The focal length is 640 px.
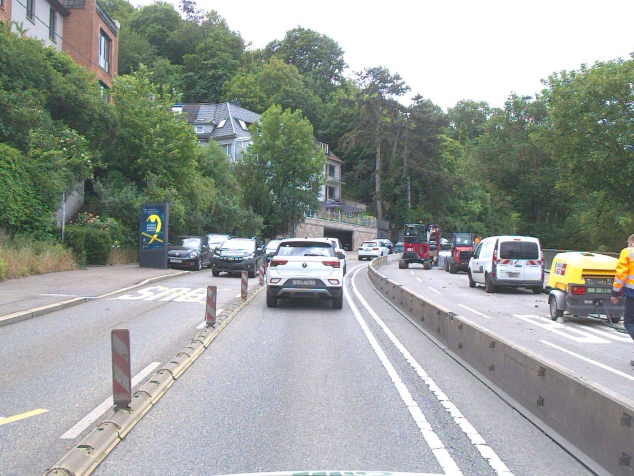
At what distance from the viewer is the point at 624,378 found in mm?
7537

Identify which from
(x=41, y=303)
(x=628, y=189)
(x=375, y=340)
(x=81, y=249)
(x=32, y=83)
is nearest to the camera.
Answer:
(x=375, y=340)

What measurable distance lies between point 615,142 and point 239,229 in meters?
29.0

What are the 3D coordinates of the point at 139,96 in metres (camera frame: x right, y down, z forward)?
(-9.65, -7.29, 34.55)

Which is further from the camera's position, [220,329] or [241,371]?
[220,329]

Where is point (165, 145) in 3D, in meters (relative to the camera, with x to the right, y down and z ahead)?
(-7.88, -4.56, 33.08)

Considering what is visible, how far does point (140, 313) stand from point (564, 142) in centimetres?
2060

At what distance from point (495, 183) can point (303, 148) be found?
61.7 feet

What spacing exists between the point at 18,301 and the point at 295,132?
4637 cm

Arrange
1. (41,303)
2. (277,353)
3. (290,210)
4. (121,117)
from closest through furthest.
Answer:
(277,353) < (41,303) < (121,117) < (290,210)

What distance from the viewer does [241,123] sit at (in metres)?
77.4

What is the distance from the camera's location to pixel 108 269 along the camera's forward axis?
24391mm

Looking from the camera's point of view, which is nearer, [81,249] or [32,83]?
[81,249]

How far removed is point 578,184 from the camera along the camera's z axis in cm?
2701

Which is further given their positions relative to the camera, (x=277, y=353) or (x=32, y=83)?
(x=32, y=83)

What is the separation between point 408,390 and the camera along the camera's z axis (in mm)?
6632

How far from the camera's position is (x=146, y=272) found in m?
24.0

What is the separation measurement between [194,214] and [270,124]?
23.5m

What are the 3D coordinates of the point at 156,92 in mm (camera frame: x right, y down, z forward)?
(-8383, -7226, 33296)

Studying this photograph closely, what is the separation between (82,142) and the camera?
27372mm

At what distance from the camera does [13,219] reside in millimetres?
21405

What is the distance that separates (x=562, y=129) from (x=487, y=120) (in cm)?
3644

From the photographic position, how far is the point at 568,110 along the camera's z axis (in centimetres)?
2394
